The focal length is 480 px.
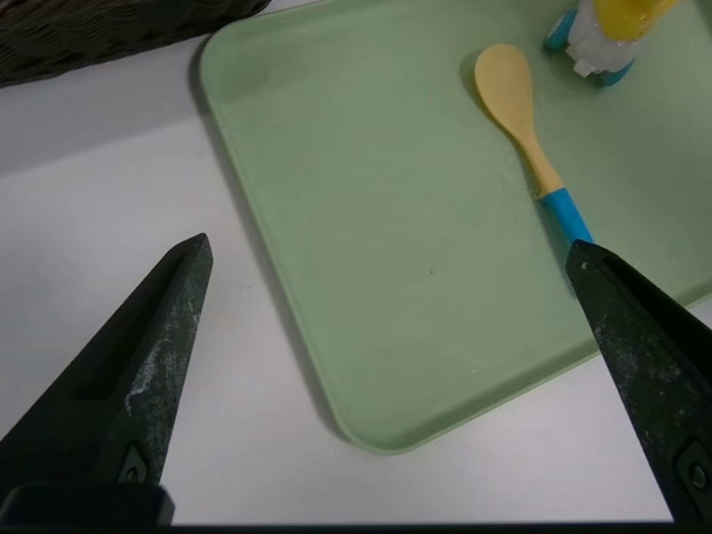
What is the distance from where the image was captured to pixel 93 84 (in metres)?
0.276

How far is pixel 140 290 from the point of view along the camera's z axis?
0.315 feet

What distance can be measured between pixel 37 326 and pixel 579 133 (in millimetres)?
355

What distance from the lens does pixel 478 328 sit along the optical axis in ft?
0.961

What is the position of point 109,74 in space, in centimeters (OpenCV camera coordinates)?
(-14.5, -11.3, 27.8)

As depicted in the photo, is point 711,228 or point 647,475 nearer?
point 647,475

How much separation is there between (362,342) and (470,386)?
0.071 metres

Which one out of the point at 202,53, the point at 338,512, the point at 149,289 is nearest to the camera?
the point at 149,289

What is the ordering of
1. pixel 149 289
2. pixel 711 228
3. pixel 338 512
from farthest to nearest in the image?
pixel 711 228 → pixel 338 512 → pixel 149 289

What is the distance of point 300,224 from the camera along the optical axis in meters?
0.283

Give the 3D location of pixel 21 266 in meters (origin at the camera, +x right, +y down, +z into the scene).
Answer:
(-0.179, 0.000, 0.252)

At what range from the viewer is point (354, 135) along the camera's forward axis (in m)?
0.299

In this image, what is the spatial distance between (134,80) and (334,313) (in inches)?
7.12

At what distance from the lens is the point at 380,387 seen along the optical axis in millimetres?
276

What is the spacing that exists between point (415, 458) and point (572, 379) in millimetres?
113

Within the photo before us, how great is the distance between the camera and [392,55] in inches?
12.31

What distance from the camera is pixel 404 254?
29.2 centimetres

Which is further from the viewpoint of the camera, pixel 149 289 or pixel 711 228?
pixel 711 228

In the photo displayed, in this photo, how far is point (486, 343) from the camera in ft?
0.959

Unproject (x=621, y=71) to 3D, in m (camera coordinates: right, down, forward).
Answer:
(0.177, -0.130, 0.318)

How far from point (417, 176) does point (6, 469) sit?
0.880 ft

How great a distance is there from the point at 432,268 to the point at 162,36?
0.206m
